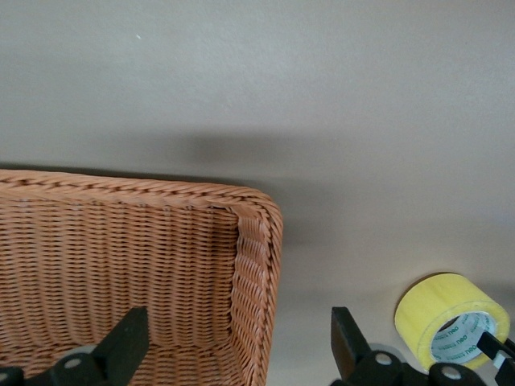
After exchanging the two side halves of this picture, would the left half contain the part of the brown basket at 95,247? no
Of left or right, which half of the picture contains the tape? right
